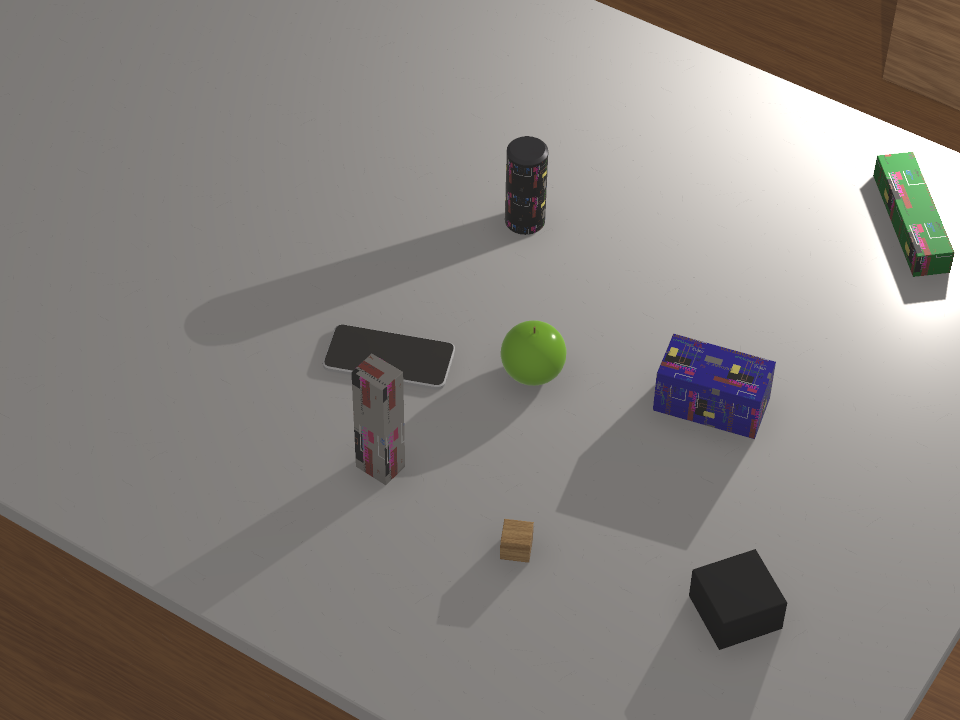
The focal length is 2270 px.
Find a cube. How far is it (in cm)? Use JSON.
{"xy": [516, 540], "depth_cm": 259.5}
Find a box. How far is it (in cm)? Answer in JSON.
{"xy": [713, 386], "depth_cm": 270.2}
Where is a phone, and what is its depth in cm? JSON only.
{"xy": [395, 349], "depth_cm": 281.8}
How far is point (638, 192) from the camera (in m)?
3.017
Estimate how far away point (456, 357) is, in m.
2.822
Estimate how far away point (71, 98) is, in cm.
312.5
